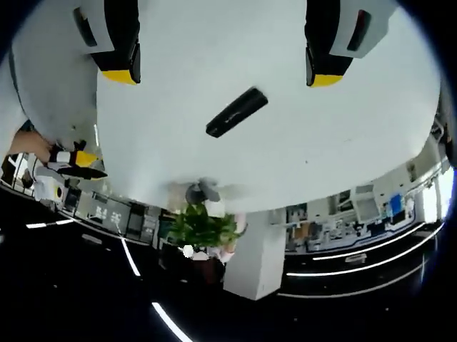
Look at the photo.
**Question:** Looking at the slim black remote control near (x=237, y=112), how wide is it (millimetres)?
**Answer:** 40mm

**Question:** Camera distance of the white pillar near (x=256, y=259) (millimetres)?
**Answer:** 2319mm

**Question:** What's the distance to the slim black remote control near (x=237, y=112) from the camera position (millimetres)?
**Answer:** 272mm

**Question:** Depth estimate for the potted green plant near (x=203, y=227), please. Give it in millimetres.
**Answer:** 618mm

